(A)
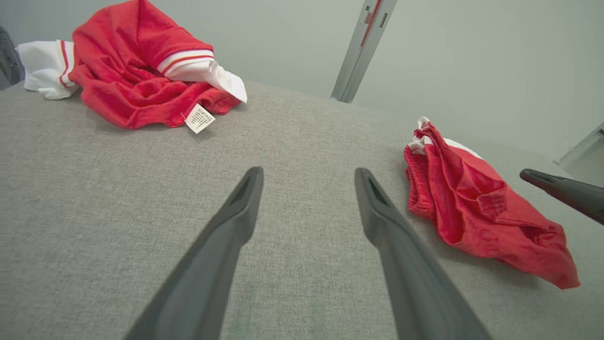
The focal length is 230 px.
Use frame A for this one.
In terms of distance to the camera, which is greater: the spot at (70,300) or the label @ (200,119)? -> The label @ (200,119).
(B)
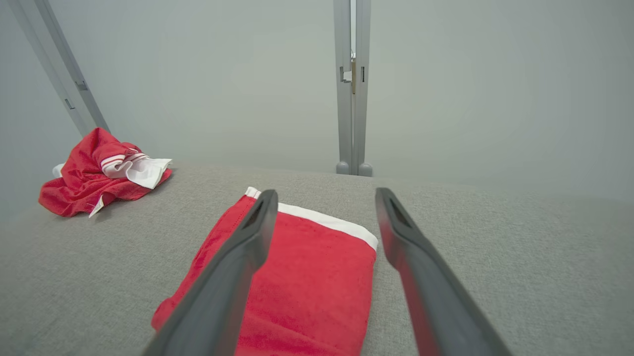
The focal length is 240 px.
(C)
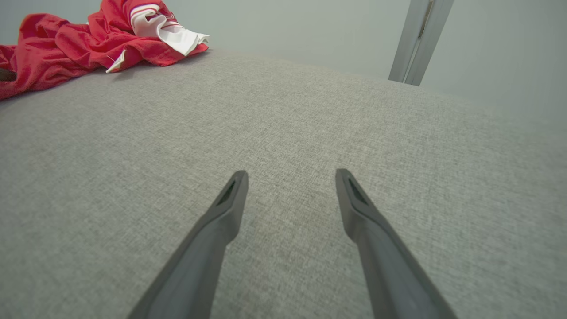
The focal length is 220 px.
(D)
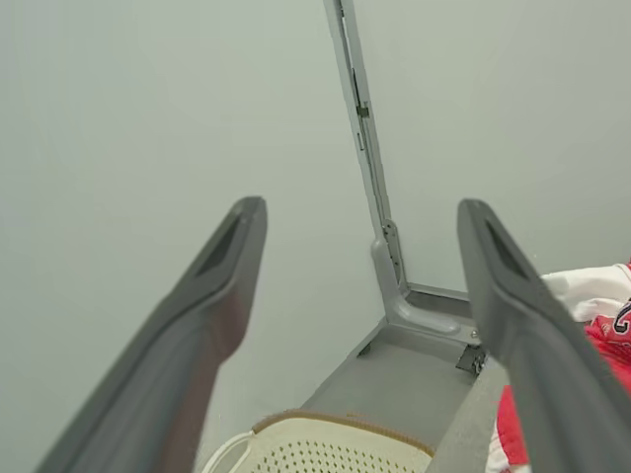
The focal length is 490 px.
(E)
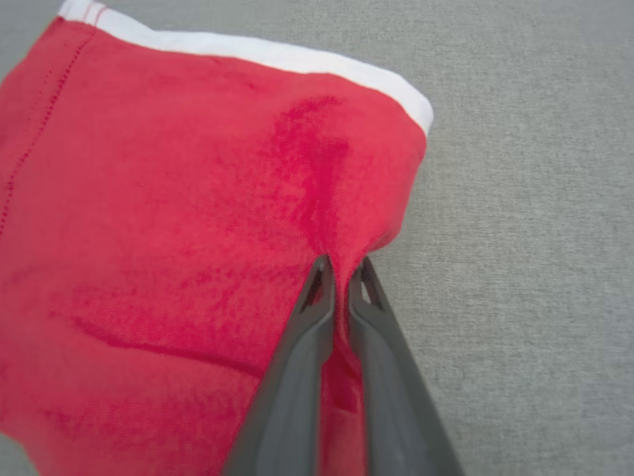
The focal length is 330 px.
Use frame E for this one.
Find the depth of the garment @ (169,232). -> 127 mm.
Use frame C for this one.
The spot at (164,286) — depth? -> 54 mm.
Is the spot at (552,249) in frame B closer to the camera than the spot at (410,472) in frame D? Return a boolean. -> True
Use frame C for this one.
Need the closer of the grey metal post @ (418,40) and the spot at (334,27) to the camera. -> The grey metal post @ (418,40).
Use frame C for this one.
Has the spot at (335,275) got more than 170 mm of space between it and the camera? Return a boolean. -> False
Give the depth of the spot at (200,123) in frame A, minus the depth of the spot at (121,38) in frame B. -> -508 mm.
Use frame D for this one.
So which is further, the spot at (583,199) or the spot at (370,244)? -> The spot at (370,244).
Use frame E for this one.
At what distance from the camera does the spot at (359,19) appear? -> 204 mm.
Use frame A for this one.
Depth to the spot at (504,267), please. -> 231 mm.
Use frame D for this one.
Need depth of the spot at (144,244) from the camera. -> 605 mm.
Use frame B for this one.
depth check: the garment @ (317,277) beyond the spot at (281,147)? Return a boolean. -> False
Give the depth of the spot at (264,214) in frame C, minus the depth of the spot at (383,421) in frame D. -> -741 mm.
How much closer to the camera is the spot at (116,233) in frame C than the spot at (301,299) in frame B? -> 80 mm.
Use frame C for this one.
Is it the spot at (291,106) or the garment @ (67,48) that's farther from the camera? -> The garment @ (67,48).
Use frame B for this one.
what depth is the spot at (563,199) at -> 335 mm.
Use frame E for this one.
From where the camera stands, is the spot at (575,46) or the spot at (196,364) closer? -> The spot at (196,364).
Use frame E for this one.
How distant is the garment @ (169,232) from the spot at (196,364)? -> 51 mm.
